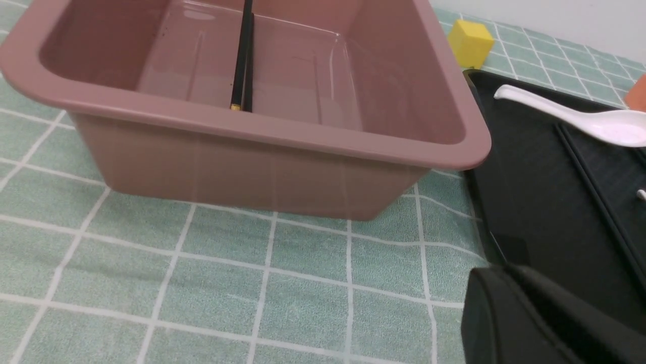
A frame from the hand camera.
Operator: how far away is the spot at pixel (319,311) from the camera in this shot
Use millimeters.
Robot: about 242 millimeters
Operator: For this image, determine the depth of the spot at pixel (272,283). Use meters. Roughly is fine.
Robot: about 0.25 meters
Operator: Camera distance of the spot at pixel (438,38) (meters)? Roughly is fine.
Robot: about 0.30 meters
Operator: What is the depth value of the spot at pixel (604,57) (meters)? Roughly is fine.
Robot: about 0.63 meters
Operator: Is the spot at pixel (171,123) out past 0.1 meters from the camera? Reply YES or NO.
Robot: YES
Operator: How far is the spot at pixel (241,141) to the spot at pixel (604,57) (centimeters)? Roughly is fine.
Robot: about 61 centimeters
